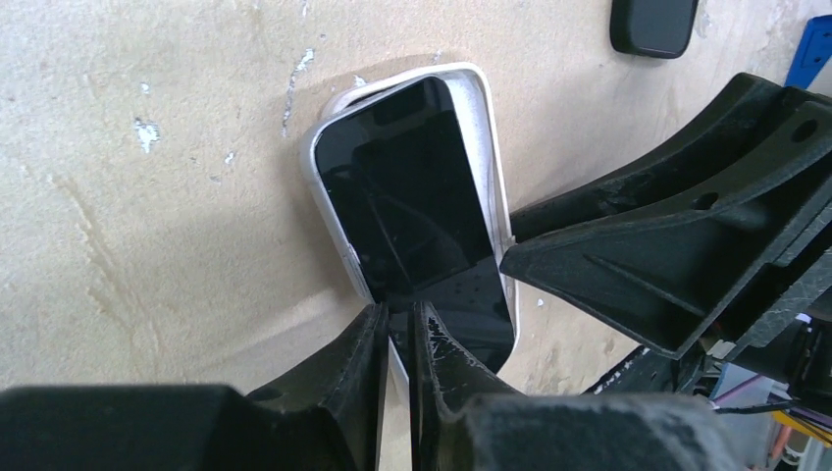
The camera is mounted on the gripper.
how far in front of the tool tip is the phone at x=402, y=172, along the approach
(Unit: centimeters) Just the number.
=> 4.4
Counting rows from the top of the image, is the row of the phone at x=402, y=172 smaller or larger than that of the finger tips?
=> smaller
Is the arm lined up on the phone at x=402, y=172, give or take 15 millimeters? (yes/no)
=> no
